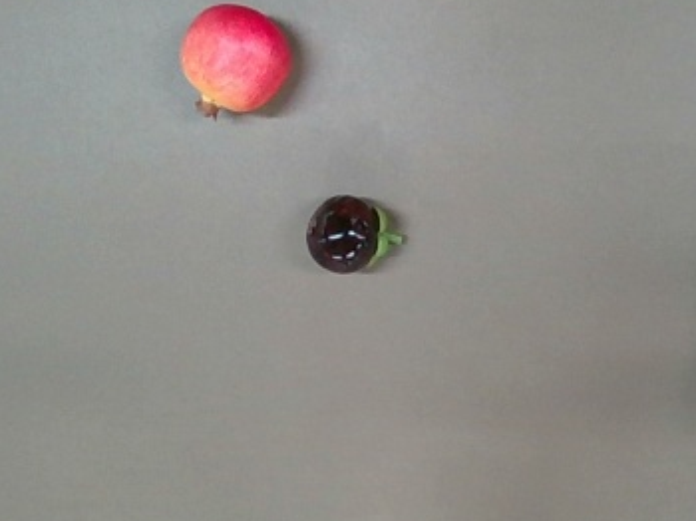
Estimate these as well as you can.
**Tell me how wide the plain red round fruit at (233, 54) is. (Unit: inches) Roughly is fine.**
To fit around the plain red round fruit at (233, 54), the fingers should spread 3 in.

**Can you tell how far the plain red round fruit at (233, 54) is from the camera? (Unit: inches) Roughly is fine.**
The plain red round fruit at (233, 54) is at a depth of 22 in.

